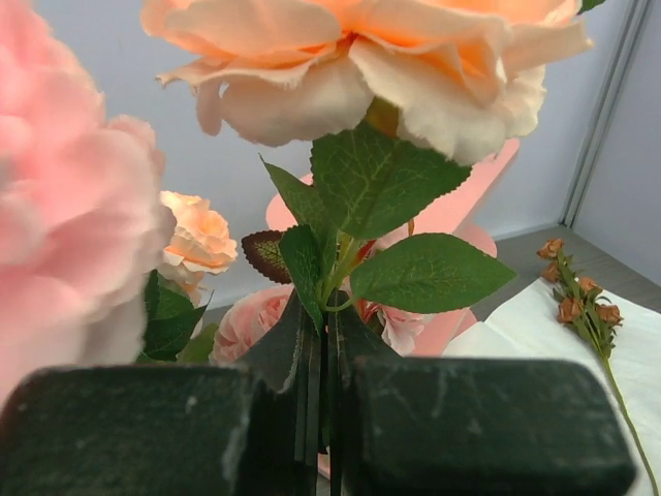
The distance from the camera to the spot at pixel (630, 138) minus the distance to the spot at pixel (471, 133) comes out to 77.6 centimetres.
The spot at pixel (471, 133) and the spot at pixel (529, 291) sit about 82.0 centimetres from each other.
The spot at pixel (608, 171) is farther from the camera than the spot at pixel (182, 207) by 67.3 centimetres.
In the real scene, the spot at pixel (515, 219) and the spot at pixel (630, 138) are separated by 28.0 centimetres, point to point.
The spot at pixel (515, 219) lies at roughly 99.1 centimetres from the camera.
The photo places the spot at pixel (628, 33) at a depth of 79.2 centimetres.
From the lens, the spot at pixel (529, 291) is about 79.7 centimetres away.
